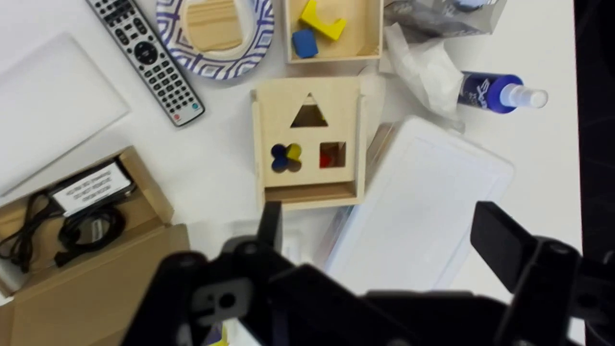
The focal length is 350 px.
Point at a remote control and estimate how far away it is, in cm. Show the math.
Location: (120, 15)
Endpoints: (132, 65), (162, 44)
Span in the image = √((162 − 132)² + (65 − 44)²) = 37 px
Real span ≈ 5.0 cm
Distance = focal length × real span / span in the image = 350 × 5.0 / 37 = 47.3 cm
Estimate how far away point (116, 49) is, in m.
0.487
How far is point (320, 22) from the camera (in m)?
0.493
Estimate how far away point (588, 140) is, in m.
1.465
